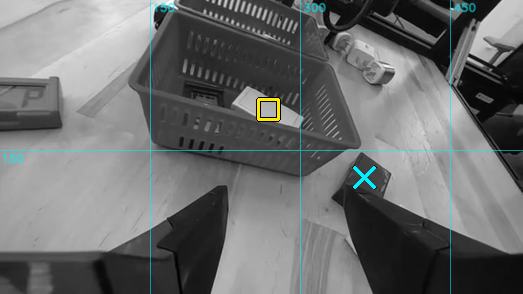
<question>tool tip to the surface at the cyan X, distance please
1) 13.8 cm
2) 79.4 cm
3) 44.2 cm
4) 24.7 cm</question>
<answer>1) 13.8 cm</answer>
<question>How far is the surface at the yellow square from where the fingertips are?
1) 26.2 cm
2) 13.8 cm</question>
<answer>2) 13.8 cm</answer>
